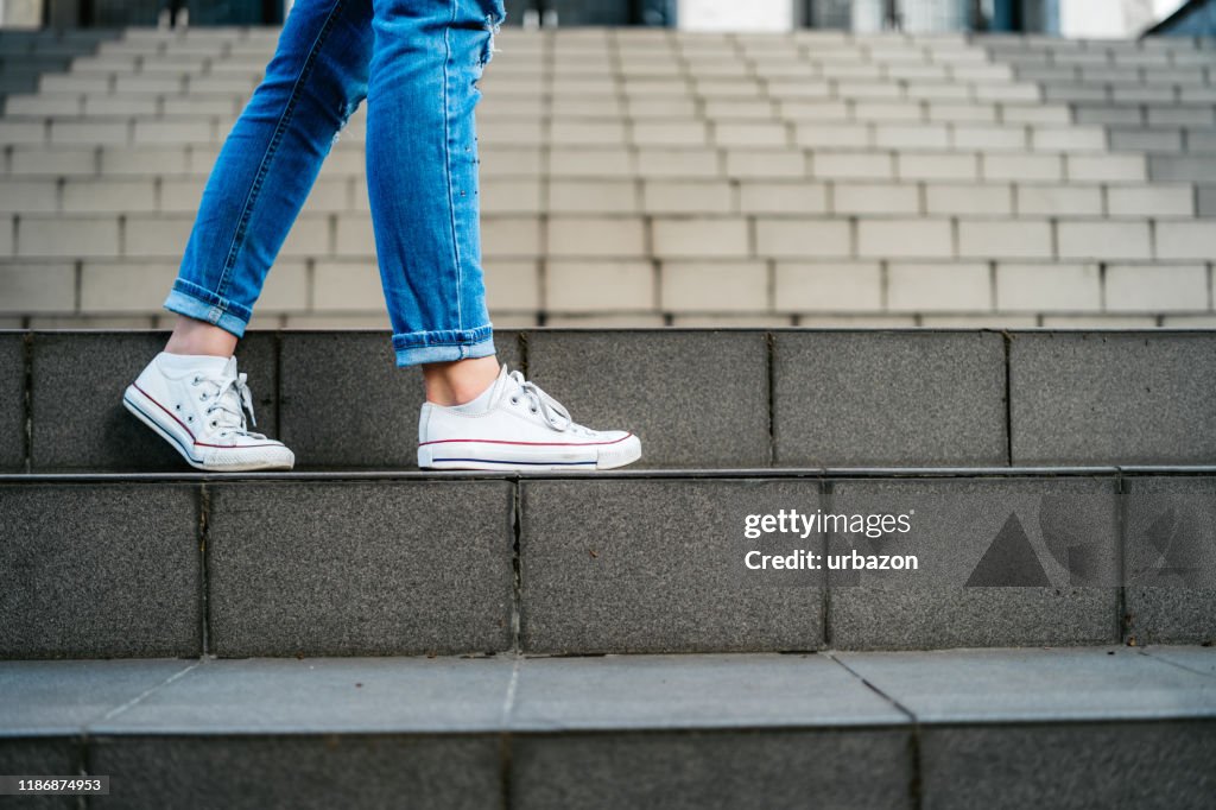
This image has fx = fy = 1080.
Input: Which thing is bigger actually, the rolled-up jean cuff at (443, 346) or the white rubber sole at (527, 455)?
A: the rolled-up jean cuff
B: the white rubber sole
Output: B
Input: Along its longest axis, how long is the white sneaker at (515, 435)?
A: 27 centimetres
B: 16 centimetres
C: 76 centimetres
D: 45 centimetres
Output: A
